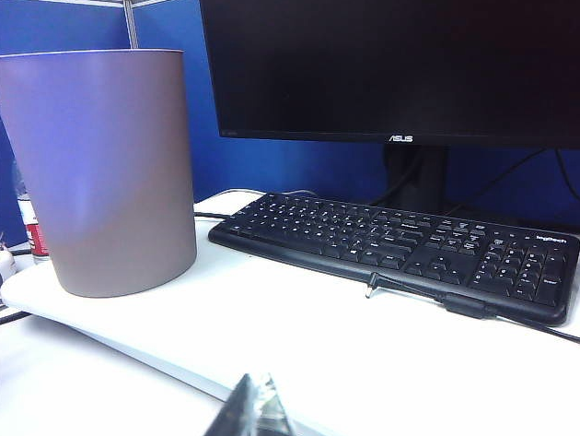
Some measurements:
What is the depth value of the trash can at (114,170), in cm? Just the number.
42.1
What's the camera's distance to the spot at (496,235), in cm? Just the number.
47.8
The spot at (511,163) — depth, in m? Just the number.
0.571
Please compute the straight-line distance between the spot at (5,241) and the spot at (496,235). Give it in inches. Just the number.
32.9
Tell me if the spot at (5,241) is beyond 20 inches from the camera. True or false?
true
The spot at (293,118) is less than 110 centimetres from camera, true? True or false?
true
